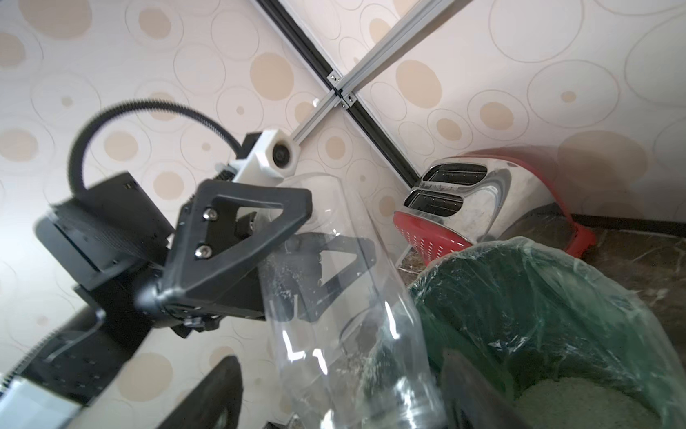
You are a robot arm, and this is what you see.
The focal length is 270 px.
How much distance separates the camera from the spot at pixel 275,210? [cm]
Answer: About 15.1 centimetres.
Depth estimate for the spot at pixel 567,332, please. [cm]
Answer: It's 27.9 centimetres away.
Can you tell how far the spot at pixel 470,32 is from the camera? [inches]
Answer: The camera is 15.6 inches from the spot at pixel 470,32.
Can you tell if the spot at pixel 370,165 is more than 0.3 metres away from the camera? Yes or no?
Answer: yes
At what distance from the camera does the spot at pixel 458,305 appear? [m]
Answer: Roughly 0.298 metres.
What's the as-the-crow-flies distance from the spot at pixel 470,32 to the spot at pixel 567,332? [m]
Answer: Looks like 0.380 metres.
